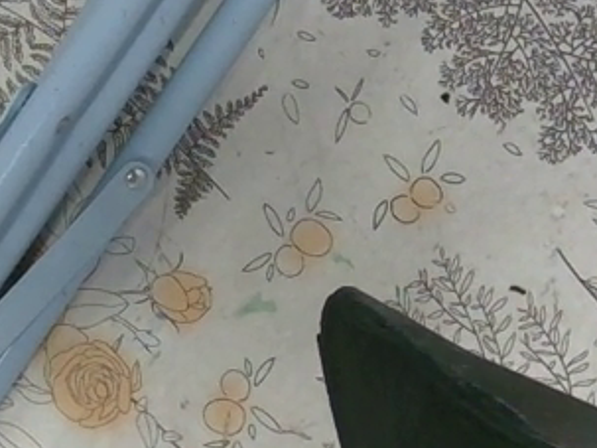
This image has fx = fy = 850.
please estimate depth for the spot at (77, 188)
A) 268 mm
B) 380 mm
A
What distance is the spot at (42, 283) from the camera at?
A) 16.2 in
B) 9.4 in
B
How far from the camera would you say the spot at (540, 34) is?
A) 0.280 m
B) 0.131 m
A
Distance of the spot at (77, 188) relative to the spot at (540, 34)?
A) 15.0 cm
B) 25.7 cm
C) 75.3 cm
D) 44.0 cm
A
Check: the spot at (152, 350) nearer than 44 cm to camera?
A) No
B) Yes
B
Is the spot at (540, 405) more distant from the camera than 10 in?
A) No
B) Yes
A
